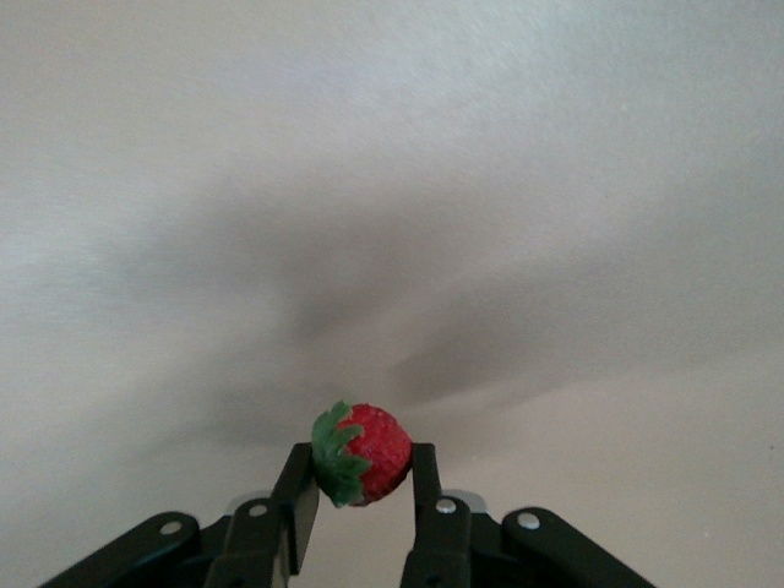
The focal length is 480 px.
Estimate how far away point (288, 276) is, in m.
0.181
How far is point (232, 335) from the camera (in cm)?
18.9
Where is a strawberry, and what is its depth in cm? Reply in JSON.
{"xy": [360, 444], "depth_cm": 14.2}
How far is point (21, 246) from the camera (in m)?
0.178
